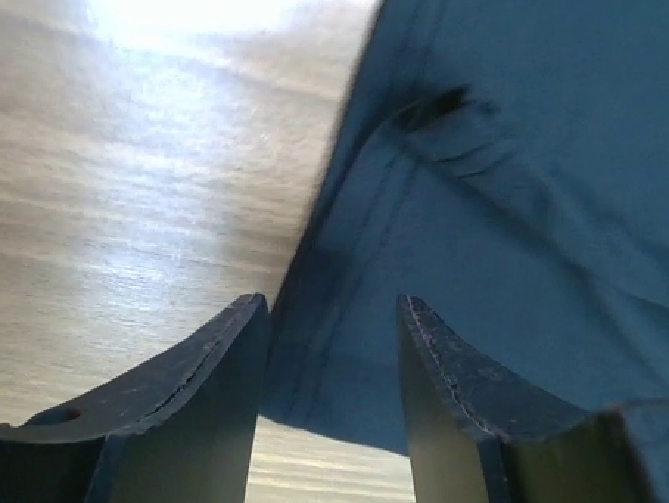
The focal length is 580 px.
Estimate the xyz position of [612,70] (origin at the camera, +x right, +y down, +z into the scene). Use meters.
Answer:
(0.083, -0.054, 0.168)

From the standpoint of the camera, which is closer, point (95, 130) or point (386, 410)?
point (95, 130)

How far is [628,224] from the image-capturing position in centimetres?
18.5

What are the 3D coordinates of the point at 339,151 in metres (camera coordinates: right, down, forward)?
(0.002, -0.029, 0.170)

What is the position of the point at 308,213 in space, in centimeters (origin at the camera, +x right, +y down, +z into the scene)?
(-0.8, -1.2, 17.6)

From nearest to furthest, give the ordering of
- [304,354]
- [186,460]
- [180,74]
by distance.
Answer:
1. [186,460]
2. [180,74]
3. [304,354]

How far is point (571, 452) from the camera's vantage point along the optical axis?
0.039 m

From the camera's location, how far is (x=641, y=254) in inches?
7.36

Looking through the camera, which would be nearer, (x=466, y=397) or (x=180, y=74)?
(x=466, y=397)

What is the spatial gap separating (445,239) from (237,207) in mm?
65

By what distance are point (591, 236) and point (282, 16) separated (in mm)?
116

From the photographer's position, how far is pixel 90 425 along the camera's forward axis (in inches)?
2.77

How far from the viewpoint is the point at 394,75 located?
0.164 m

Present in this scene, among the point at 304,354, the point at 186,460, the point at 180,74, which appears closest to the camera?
the point at 186,460

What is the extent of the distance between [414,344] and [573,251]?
9.8cm

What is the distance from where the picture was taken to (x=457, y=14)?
0.526ft

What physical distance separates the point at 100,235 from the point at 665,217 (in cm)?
17.9

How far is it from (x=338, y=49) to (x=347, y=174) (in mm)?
36

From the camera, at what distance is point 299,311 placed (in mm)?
184

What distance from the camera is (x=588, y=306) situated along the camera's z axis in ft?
0.634

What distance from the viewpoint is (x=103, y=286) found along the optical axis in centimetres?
17.8

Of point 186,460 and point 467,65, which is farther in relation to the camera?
point 467,65

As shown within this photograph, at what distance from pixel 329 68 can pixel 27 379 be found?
136 millimetres
